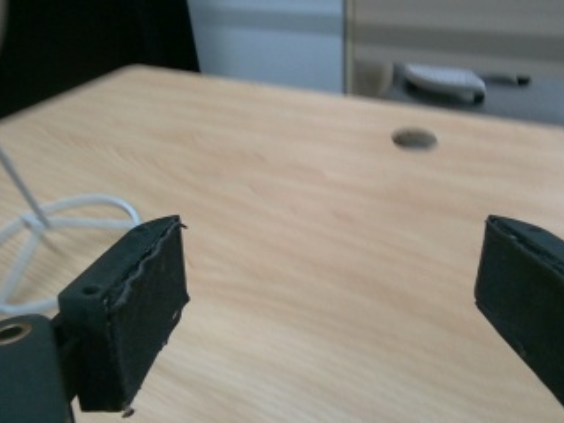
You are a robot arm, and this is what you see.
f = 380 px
The distance between the camera and point column 360, row 314 comes out to 25.1 cm.
The range from the camera to point column 235, row 194 is 36.9 cm.
In this image, the depth of point column 198, row 131 is roughly 48.2 cm.
